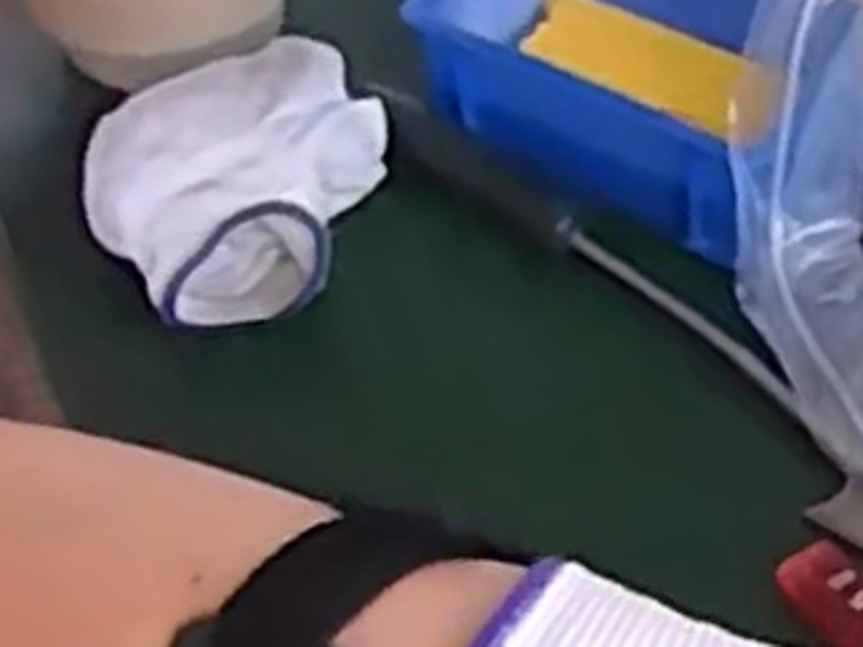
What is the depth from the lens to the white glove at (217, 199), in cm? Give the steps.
Edges: (82, 172), (387, 172)
Actual size across the line of sight ≈ 10.3 cm
Apparent size = 387 - 82 = 305 px
Focal length ≈ 1770 px
Depth = focal length × actual size / apparent size = 1770 × 10.3 / 305 = 59.8 cm
